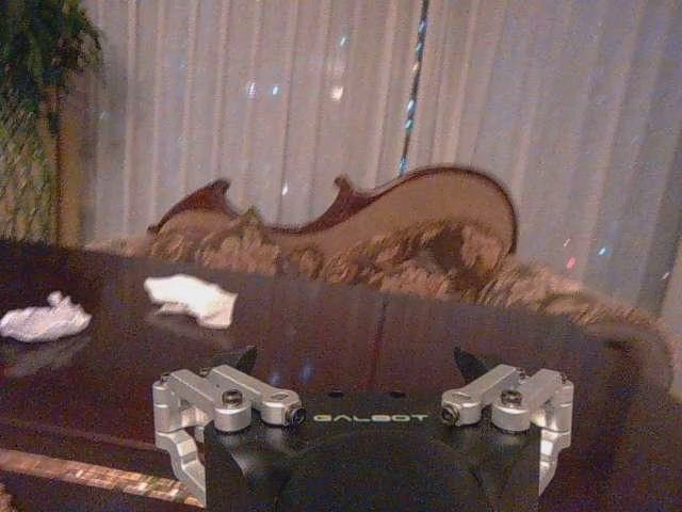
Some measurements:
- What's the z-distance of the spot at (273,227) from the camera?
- 196.9 cm.
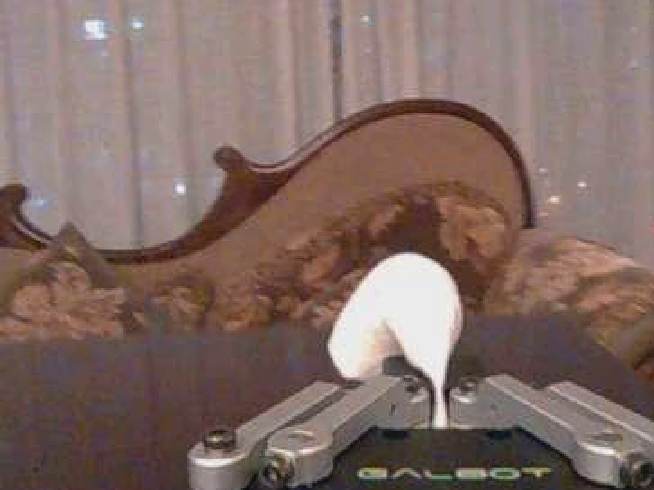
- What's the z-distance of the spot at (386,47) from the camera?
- 248.5 cm.
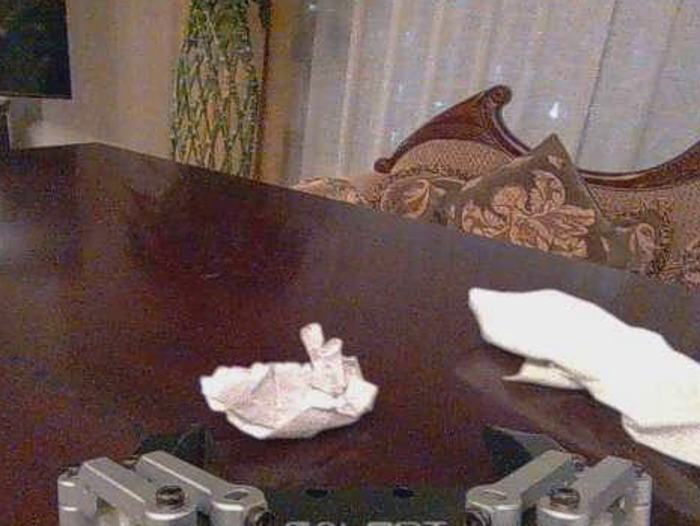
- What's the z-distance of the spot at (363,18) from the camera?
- 252.7 cm.
